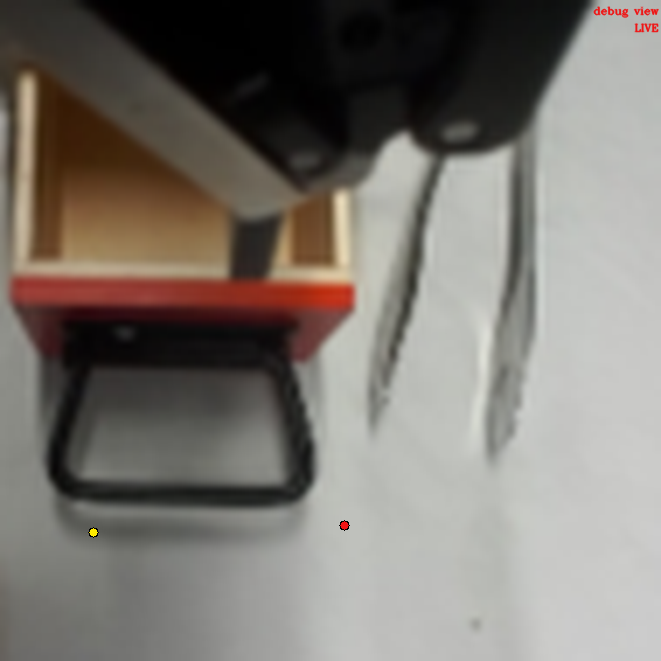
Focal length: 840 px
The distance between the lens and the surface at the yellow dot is 33.6 cm.
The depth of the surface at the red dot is 36.0 cm.
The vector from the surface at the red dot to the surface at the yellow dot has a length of 10.6 cm.
